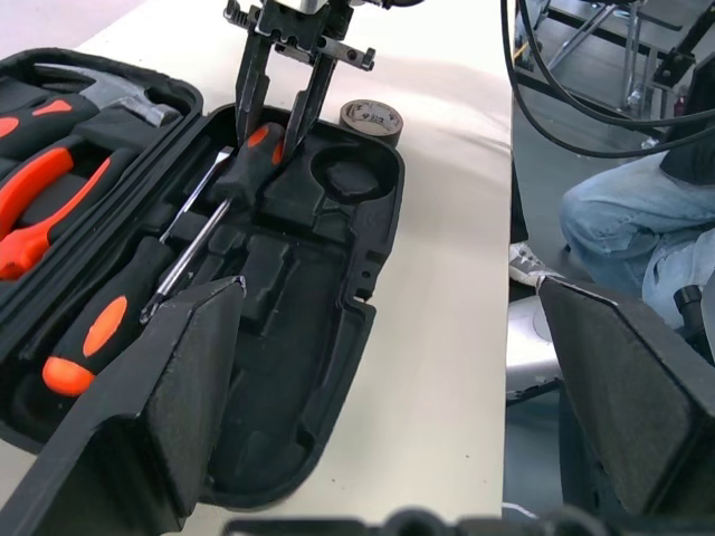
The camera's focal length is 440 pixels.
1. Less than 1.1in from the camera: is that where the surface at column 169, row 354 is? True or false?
False.
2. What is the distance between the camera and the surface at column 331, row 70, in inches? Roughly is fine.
11in.
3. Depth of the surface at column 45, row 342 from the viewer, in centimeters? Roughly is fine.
19cm.
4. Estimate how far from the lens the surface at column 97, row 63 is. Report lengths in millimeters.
311mm.
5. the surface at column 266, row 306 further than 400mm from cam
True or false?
False.
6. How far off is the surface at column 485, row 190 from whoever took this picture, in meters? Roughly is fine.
0.35m.
